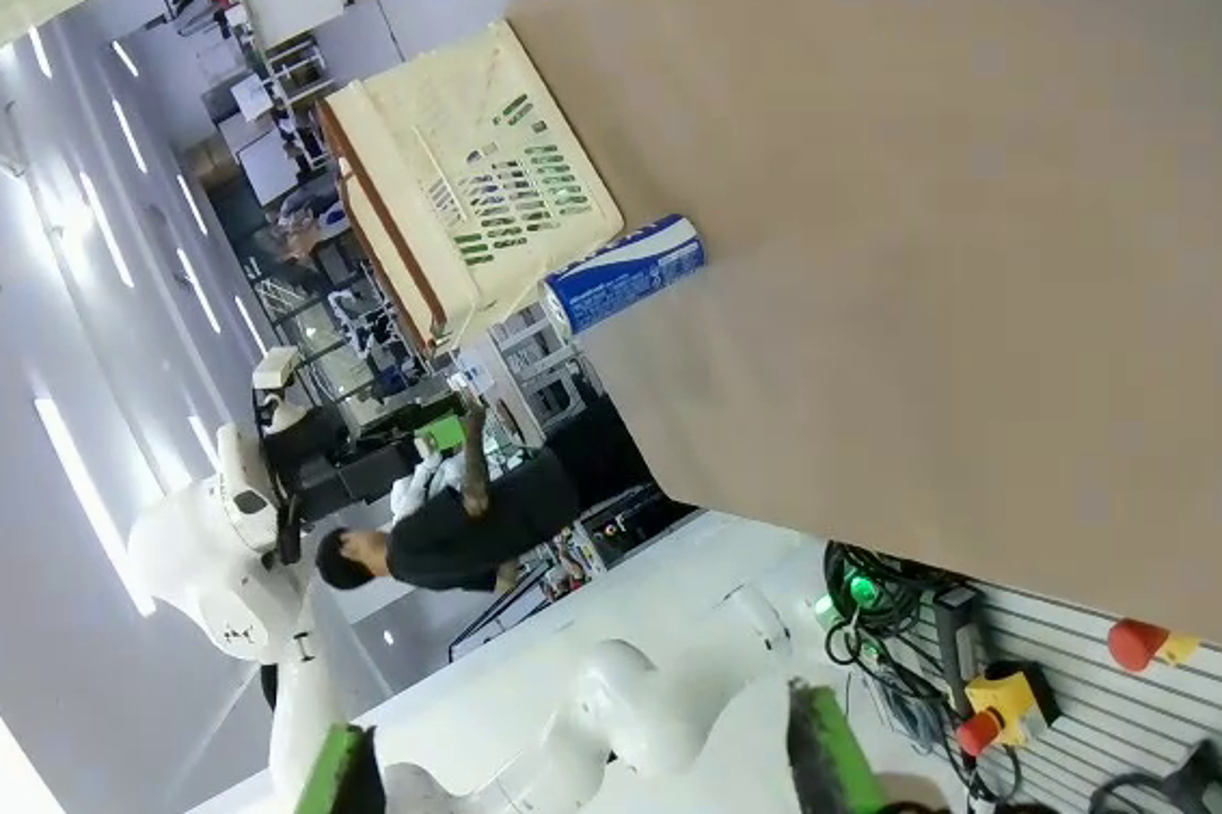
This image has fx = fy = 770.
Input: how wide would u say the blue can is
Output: I'd estimate 4.8 cm.
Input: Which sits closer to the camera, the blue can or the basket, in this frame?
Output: Pretty sure it's the blue can.
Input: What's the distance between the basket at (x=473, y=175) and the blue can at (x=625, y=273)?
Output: 20.9 cm or so.
